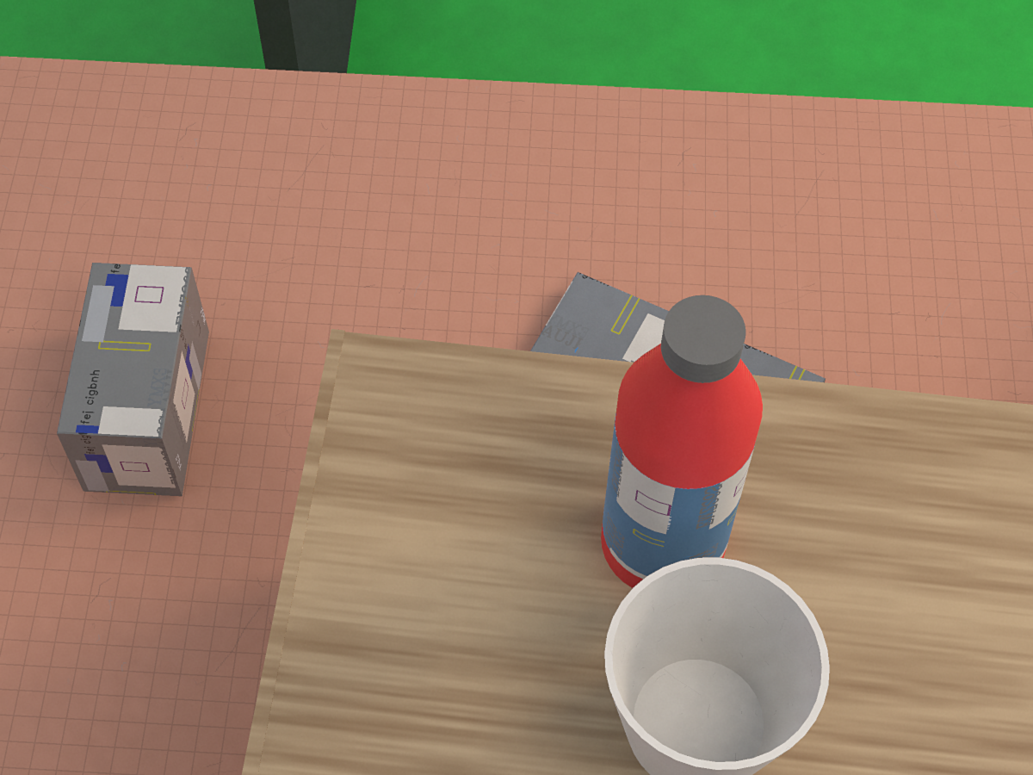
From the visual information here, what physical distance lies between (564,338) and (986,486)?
1.239 feet

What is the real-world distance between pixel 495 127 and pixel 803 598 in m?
0.558

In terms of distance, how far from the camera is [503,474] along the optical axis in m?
0.805

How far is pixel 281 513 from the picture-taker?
3.556 feet

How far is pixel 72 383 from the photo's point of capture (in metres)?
1.039

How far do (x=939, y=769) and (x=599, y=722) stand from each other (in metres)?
0.145

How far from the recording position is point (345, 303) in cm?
116.2

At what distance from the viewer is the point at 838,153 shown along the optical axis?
122.9cm

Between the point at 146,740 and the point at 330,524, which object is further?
the point at 146,740

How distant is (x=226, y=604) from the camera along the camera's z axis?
1053 mm

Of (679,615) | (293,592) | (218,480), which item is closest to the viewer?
(679,615)

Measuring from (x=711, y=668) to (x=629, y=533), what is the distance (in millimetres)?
73

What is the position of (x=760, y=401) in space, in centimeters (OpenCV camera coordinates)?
(9.5, 0.6, 67.8)

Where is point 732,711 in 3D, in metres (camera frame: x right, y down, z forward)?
(0.093, 0.139, 0.745)

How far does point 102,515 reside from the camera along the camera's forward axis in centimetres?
108.2

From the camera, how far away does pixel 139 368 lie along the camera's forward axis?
1045mm

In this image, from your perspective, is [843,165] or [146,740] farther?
[843,165]
